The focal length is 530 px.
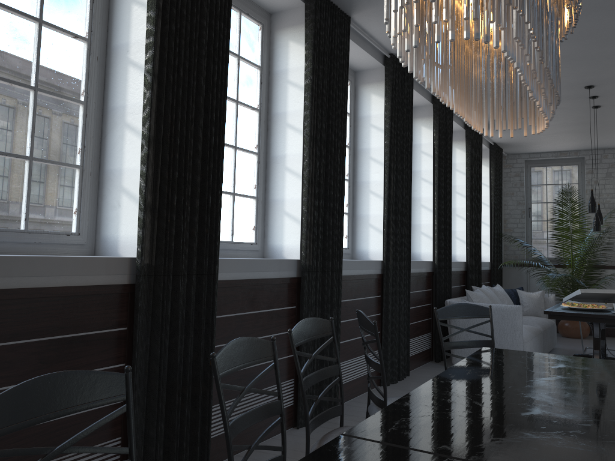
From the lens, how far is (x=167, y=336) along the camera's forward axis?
273 cm

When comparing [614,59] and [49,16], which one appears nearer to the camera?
[49,16]

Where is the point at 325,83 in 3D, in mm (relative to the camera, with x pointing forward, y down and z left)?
(4235, -1004, -141)

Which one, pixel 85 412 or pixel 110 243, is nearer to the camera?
pixel 85 412

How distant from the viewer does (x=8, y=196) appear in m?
2.49

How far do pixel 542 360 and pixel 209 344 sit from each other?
6.06 ft

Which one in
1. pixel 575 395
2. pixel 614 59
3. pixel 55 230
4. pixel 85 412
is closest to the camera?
pixel 575 395

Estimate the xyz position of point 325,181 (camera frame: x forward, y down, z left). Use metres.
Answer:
(4.24, -0.22, -0.15)

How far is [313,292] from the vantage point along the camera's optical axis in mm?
4002

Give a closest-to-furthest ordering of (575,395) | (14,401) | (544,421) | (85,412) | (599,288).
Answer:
(14,401) → (544,421) → (575,395) → (85,412) → (599,288)

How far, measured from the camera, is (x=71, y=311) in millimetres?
2363

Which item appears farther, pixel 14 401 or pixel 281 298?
pixel 281 298

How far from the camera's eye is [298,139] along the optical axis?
13.4ft

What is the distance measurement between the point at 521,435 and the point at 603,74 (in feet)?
17.7

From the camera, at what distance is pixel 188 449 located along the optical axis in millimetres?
2884

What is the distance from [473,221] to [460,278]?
0.93m

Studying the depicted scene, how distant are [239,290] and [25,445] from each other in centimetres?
147

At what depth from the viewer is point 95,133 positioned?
2885 millimetres

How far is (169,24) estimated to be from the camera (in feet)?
9.22

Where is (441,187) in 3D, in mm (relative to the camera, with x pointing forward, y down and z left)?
(6606, -268, -1659)

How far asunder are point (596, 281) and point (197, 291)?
8.05 m

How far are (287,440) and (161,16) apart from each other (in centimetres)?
276

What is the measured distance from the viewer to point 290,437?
364 centimetres
